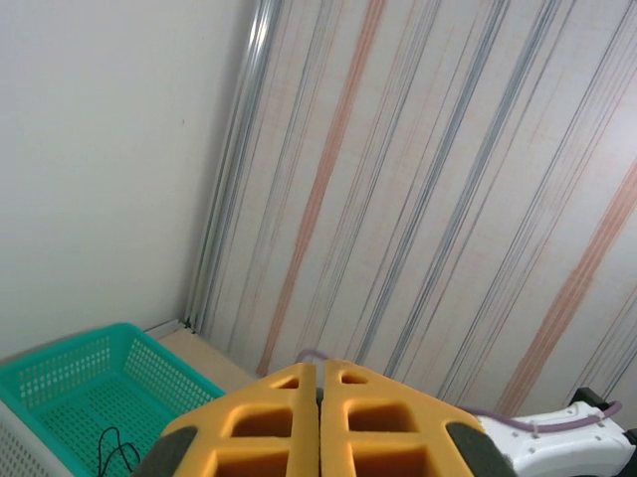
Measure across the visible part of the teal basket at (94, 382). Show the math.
True span ≈ 26.0 cm
Edges: (39, 437), (159, 343)
Span in pixels = √((159 − 39)² + (437 − 343)²) = 152 px
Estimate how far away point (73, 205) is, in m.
0.735
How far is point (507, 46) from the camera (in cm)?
64.3
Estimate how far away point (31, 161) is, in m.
0.642
